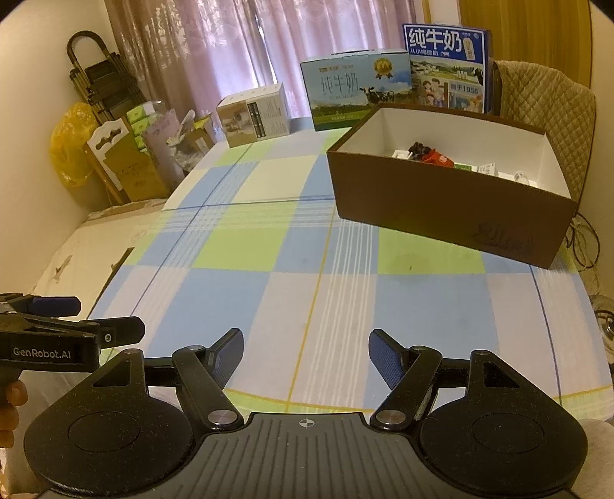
**Question:** With the spot at pixel (504, 251) as zero, what's the depth of the spot at pixel (487, 81), in mm? Return JSON.
**Answer:** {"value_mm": 158}

**Question:** Based on this photo, what's the distance between the spot at pixel (494, 113) and the spot at pixel (416, 352), in mm? Return JSON.
**Answer:** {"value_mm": 851}

**Question:** Estimate how far from the lens the spot at pixel (416, 352) is. Use mm. Return JSON.
**Answer:** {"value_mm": 91}

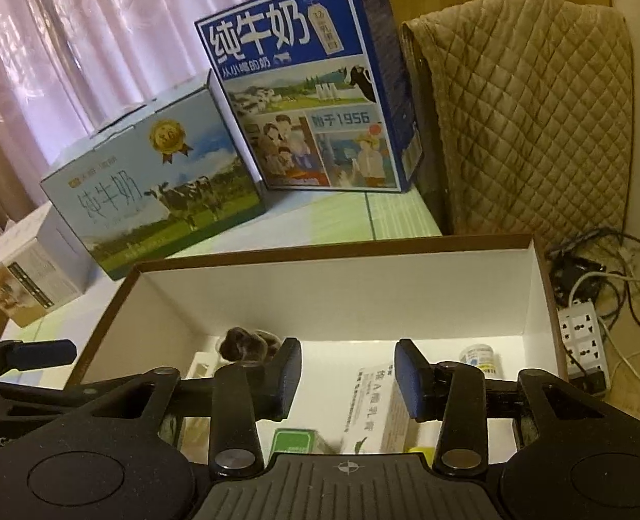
**Question:** With the spot at pixel (262, 338) as zero, what's the depth of the spot at pixel (460, 71), in mm? Return JSON.
**Answer:** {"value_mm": 114}

**Question:** Based on this photo, what's the distance between the spot at pixel (300, 408) and the spot at pixel (262, 338), in mm? Return JSON.
**Answer:** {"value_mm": 75}

**Question:** Estimate how far from the lens the spot at pixel (300, 408) is. Use mm. Return JSON.
**Answer:** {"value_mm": 313}

